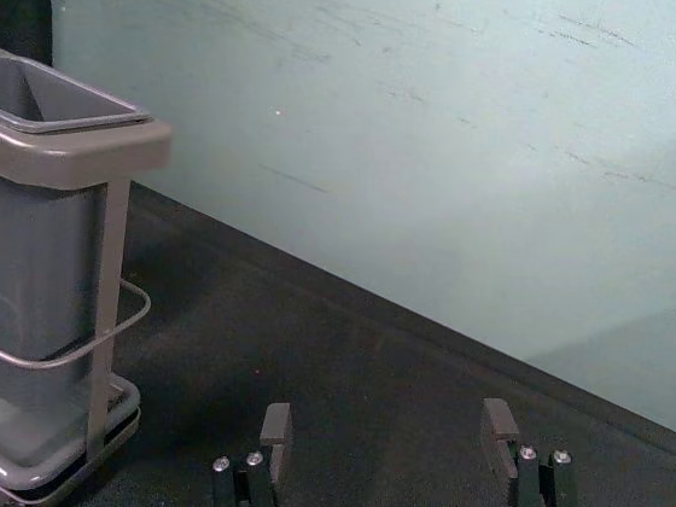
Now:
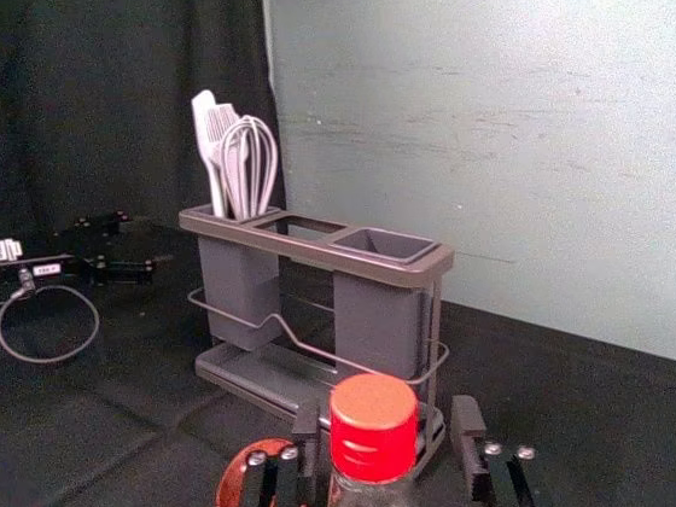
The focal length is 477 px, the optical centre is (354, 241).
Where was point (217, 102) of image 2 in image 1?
out of view
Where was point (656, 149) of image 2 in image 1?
[497, 98]
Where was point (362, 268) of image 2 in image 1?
out of view
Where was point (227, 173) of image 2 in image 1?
out of view
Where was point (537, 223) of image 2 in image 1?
[359, 153]
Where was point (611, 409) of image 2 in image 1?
[383, 396]
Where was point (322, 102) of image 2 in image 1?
out of view
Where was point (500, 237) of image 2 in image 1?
[316, 159]
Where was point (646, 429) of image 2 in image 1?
[417, 425]
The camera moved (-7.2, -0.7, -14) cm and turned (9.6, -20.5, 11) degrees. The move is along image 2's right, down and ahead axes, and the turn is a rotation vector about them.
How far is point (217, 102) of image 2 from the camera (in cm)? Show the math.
Same point in image 1: out of view, so can't triangulate
Depth ≈ 95.8 cm
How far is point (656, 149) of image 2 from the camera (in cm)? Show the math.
Same point in image 1: (497, 98)
Lens distortion: small
Without the rotation = (497, 98) rotated by (-9.6, 20.5, -11) degrees = (673, 119)
Shift in y = 119 - 149 = -30 px
Pixels from centre = 119 - 241 = -122 px
Depth = (focal length * move down - pixels from centre * move ahead) / shift = (477 * (-0.7) - (-122) * (-14)) / (-30) = (-333.9 - 1708) / (-30) = -2041.9 / (-30) = 68.1 cm
